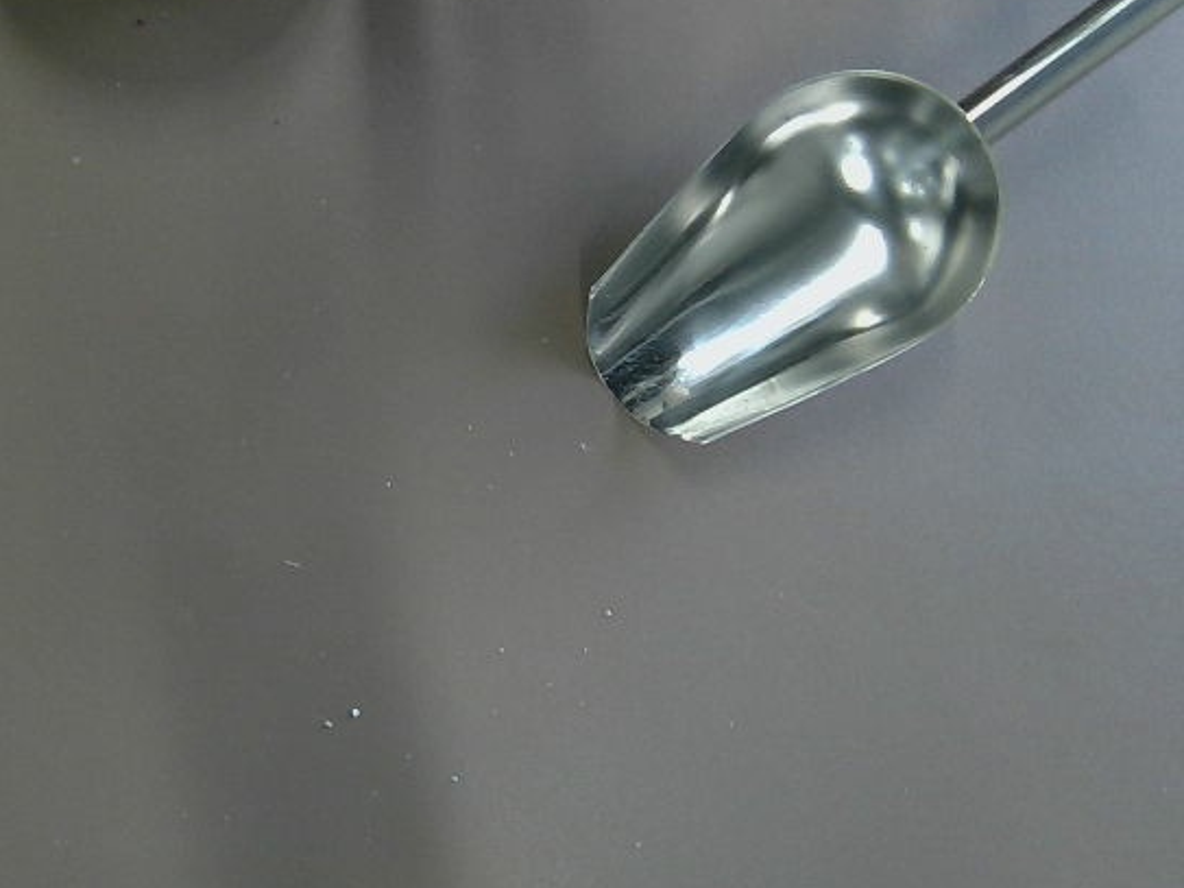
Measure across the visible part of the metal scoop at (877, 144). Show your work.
True size ≈ 8.9 cm
Endpoints: (817, 79), (988, 266)
Size in pixels = sqrt((988 - 817)^2 + (266 - 79)^2) = 253 px
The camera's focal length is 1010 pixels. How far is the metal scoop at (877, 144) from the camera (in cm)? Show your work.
Depth = focal length * true size / size in pixels = 1010 * 8.9 / 253 = 35.5 cm
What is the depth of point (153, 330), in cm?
38.5
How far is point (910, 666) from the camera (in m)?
0.38
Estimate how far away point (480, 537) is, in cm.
38.2
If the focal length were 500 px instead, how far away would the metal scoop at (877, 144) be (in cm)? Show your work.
Depth = focal length * true size / size in pixels = 500 * 8.9 / 253 = 17.6 cm
